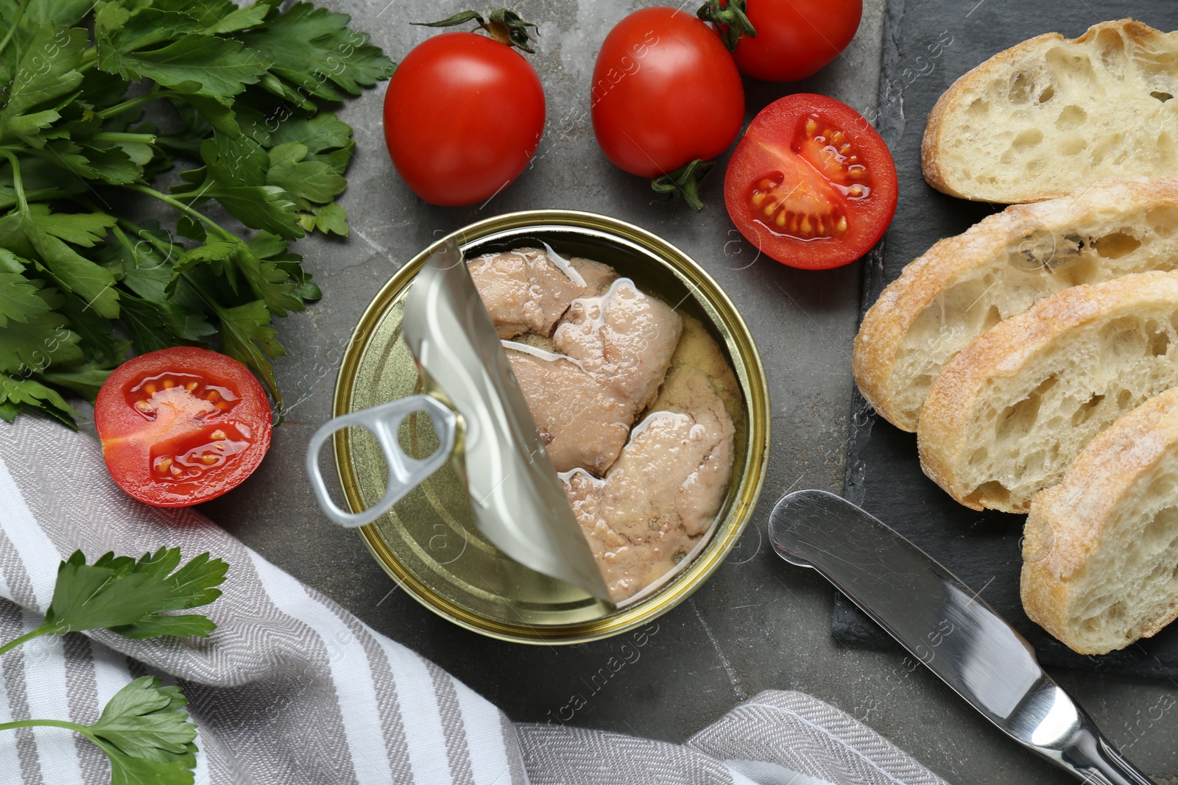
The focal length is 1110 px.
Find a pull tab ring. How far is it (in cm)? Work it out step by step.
Location: (392, 451)
Edge pixels: (316, 499), (450, 408)
Apparent size = √((450 − 316)² + (499 − 408)²) = 162 px
Actual size ≈ 2.7 cm
Distance from the camera = focal length × actual size / apparent size = 1110 × 2.7 / 162 = 18.5 cm
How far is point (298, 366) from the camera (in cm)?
26.7
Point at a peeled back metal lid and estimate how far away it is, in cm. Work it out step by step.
Location: (494, 427)
Edge pixels: (427, 261), (596, 597)
Apparent size = √((596 − 427)² + (597 − 261)²) = 376 px
Actual size ≈ 6.5 cm
Distance from the camera = focal length × actual size / apparent size = 1110 × 6.5 / 376 = 19.2 cm
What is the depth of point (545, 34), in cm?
26.9
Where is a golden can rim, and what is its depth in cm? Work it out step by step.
Location: (746, 382)
Edge pixels: (350, 341), (753, 510)
Apparent size = √((753 − 350)² + (510 − 341)²) = 437 px
Actual size ≈ 9.2 cm
Distance from the camera = focal length × actual size / apparent size = 1110 × 9.2 / 437 = 23.4 cm
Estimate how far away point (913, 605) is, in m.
0.252
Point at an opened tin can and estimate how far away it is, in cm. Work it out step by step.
Location: (442, 499)
Edge pixels: (403, 588), (693, 263)
Apparent size = √((693 − 403)² + (588 − 263)²) = 436 px
Actual size ≈ 9.3 cm
Distance from the camera = focal length × actual size / apparent size = 1110 × 9.3 / 436 = 23.7 cm
